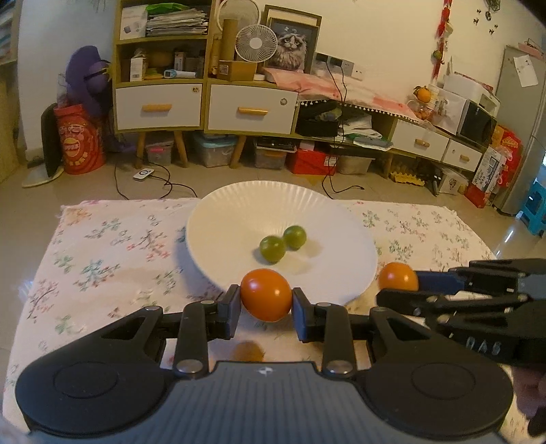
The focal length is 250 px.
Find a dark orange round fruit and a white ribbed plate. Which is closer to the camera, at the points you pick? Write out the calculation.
Dark orange round fruit: at (266, 293), depth ≈ 14.2 cm
White ribbed plate: at (334, 265), depth ≈ 28.1 cm
Depths: 14.2 < 28.1
Closer to the camera: dark orange round fruit
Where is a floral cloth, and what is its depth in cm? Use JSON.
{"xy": [114, 258], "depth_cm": 25.2}
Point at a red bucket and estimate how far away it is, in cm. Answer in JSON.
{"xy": [78, 130], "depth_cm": 85.2}
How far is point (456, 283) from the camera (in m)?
0.149
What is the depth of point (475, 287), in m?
0.144
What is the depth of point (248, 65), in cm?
88.0
